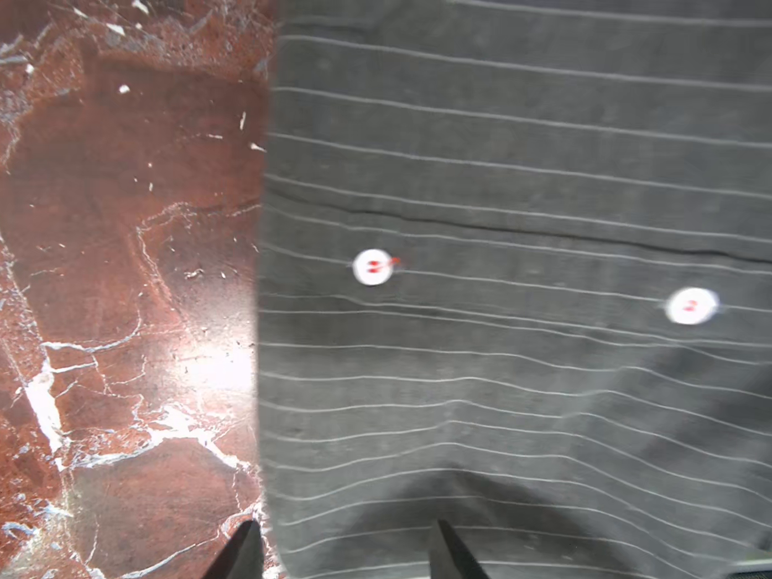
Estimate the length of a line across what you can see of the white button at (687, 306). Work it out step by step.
Physical span ~ 1.9 cm
Opposite edges: (665, 306), (718, 306)
Span in the image = 718 - 665 = 53 px
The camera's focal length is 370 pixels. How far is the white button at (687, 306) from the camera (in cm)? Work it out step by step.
Distance = focal length * physical span / span in the image = 370 * 1.9 / 53 = 13.3 cm
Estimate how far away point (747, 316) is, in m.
0.14
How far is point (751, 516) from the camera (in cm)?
15.9
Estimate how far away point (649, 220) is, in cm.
12.6
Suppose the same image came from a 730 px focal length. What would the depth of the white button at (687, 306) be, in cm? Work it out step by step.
Distance = focal length * physical span / span in the image = 730 * 1.9 / 53 = 26.2 cm
